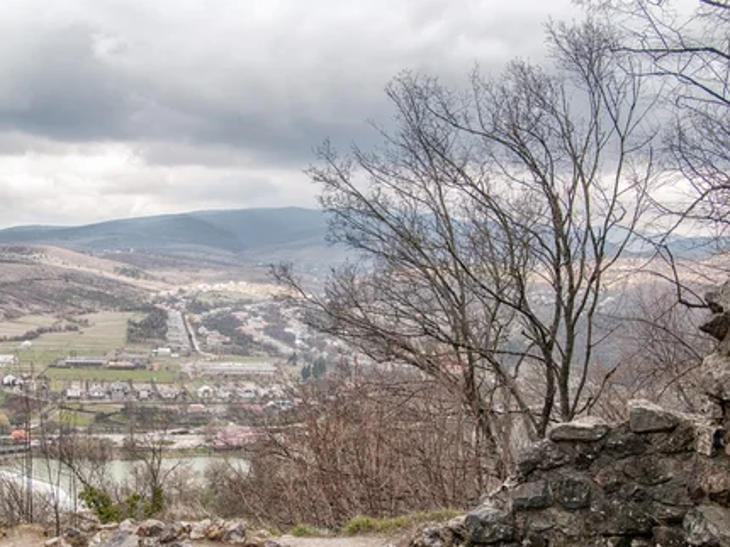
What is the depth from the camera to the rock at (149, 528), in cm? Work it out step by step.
Edges: (137, 527), (165, 527)
True size parallel to the image plane ≈ 28.4 cm
Size in the image = 165 − 137 = 28 px
Focal length ≈ 680 px
Distance from the camera = focal length × true size / size in the image = 680 × 28.4 / 28 = 689.7 cm
